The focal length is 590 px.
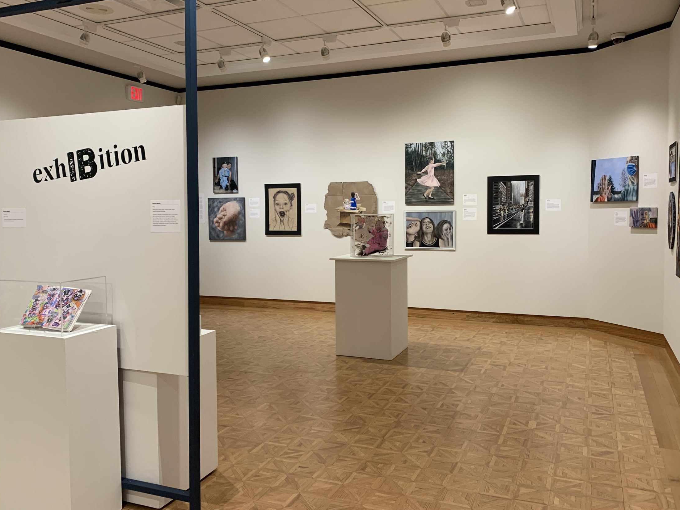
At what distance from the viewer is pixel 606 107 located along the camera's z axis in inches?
302

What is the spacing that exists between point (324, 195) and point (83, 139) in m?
6.60

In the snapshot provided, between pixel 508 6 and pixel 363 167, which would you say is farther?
pixel 363 167

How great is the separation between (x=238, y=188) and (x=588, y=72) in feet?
19.3

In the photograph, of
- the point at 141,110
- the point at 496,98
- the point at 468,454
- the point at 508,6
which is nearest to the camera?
the point at 141,110

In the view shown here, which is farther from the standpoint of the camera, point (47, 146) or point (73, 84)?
point (73, 84)

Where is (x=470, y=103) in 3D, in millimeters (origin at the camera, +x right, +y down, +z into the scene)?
(1907, -2216, 8630)

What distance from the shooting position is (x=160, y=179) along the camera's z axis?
3.09 metres

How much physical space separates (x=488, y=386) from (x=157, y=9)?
17.4 ft

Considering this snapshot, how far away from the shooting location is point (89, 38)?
7.37 metres

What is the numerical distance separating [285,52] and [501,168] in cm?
355

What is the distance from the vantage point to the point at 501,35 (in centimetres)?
757

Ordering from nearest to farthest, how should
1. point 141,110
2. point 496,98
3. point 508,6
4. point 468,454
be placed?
point 141,110, point 468,454, point 508,6, point 496,98

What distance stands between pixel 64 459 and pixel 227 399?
234cm

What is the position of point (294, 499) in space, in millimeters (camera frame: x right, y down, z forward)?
(-255, 1376, 3379)

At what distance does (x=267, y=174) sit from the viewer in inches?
402

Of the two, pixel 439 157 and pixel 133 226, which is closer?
pixel 133 226

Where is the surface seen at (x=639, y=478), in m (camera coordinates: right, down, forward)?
(1.82, 1.36, 3.63)

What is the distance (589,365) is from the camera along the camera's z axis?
6220mm

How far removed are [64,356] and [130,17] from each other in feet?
17.1

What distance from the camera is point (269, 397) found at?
526cm

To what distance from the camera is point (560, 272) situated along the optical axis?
8268mm

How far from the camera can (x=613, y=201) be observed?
24.7 feet
